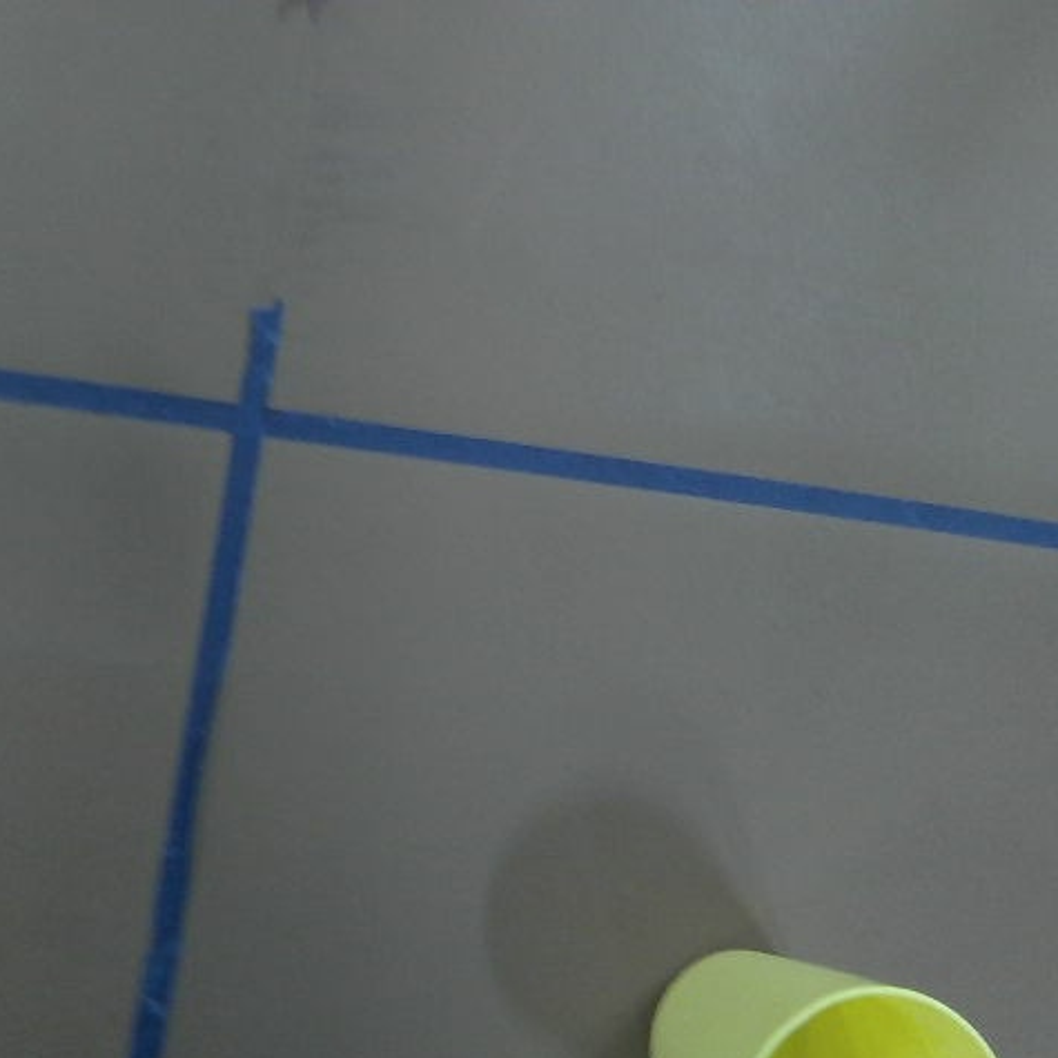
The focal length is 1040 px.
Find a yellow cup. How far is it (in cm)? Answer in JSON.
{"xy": [742, 1012], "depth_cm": 27.6}
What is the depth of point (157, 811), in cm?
31.1
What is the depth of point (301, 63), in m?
0.354
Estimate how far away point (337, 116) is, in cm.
35.4
